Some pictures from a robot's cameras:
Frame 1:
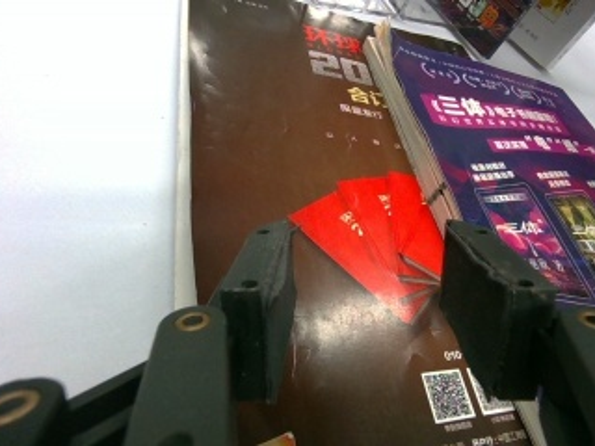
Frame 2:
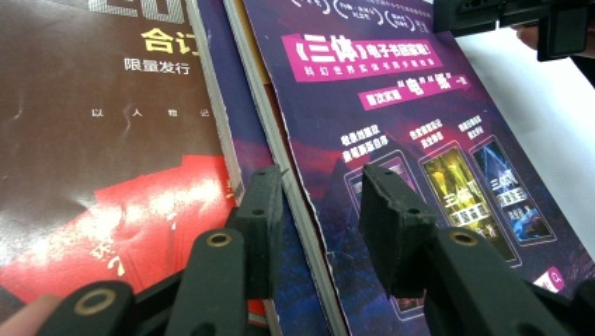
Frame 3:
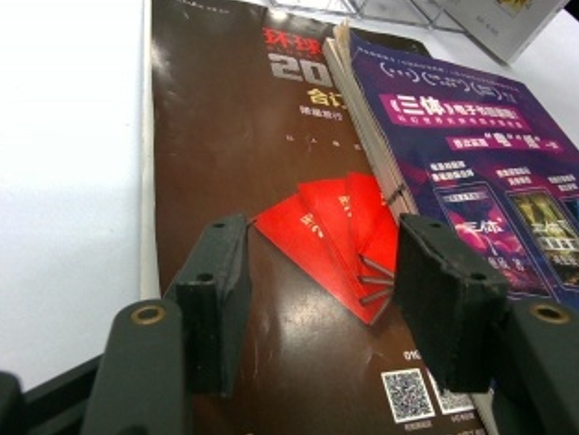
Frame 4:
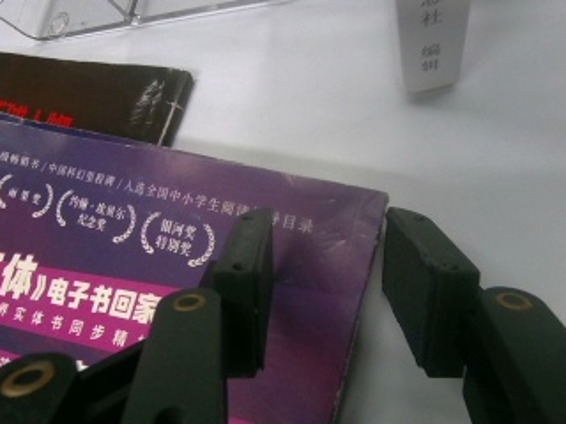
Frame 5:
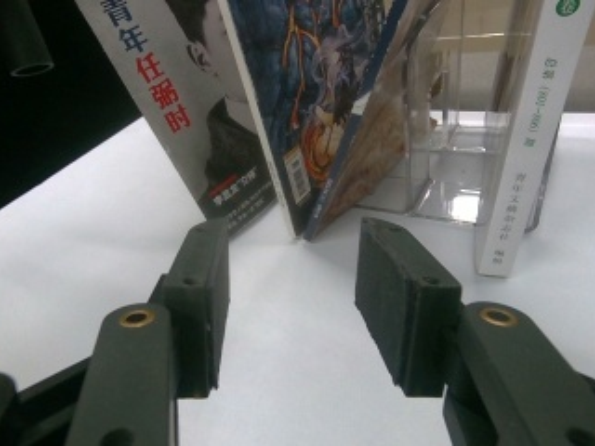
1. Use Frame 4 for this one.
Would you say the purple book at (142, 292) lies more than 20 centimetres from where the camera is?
no
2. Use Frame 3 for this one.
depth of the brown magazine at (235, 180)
17.3 centimetres, roughly.
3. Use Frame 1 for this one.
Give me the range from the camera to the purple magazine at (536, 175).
Roughly 21.4 centimetres from the viewpoint.
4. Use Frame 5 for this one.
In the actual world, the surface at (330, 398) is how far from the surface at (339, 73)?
Somewhere around 22.9 centimetres.
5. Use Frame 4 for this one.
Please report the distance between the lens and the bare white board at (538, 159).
The bare white board at (538, 159) sits about 10.2 centimetres away.
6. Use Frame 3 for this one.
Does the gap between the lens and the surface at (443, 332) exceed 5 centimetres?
yes
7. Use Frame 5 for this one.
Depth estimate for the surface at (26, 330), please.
About 28.4 centimetres.
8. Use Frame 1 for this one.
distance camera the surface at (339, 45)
25.1 centimetres from the camera.
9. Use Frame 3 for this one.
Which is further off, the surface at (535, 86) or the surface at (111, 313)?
My answer is the surface at (535, 86).
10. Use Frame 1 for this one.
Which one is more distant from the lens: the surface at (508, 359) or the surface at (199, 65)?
The surface at (199, 65) is further.
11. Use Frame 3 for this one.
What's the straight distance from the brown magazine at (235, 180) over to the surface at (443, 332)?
They're about 11.5 centimetres apart.
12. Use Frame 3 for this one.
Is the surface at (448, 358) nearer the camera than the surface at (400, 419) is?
yes
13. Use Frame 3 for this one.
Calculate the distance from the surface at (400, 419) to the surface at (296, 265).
Around 6.4 centimetres, point to point.
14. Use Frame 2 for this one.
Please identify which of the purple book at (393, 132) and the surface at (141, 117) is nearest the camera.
The closer one is the surface at (141, 117).
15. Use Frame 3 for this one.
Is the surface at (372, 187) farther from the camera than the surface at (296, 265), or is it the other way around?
The farther one is the surface at (372, 187).
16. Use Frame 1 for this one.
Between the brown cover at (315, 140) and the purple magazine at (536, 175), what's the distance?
They're about 12.8 centimetres apart.
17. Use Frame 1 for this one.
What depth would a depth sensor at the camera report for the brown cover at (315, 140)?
19.2 centimetres.
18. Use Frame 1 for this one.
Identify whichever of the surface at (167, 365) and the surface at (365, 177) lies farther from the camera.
The surface at (365, 177) is further.
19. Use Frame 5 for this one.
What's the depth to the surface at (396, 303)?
That's 7.9 centimetres.
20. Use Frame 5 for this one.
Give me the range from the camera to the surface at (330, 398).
Depth: 20.9 centimetres.
